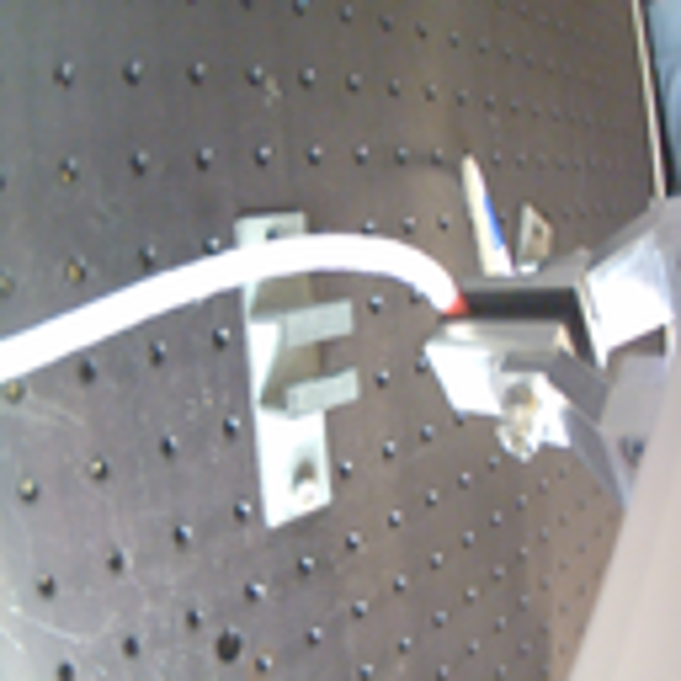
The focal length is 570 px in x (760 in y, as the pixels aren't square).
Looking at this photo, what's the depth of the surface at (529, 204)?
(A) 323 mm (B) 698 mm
A

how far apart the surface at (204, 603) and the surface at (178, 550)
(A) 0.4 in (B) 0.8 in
B

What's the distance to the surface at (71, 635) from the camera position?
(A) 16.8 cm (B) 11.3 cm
A

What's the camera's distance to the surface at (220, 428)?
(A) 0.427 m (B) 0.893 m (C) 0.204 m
C

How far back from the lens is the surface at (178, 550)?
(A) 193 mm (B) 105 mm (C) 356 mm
A

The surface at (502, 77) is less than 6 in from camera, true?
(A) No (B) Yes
A

